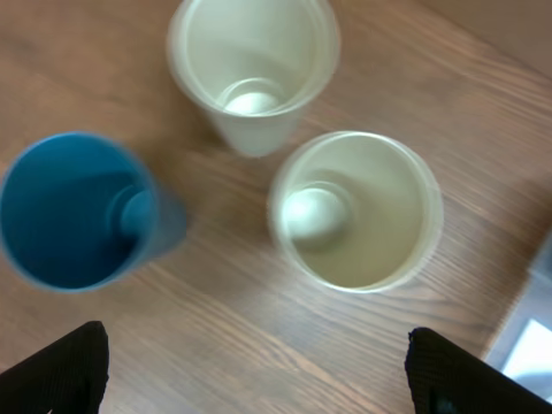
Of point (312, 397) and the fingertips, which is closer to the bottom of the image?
point (312, 397)

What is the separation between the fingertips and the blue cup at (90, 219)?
265mm

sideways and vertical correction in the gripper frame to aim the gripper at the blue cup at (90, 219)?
145mm to the left; 75mm down

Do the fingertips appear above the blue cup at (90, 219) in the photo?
no

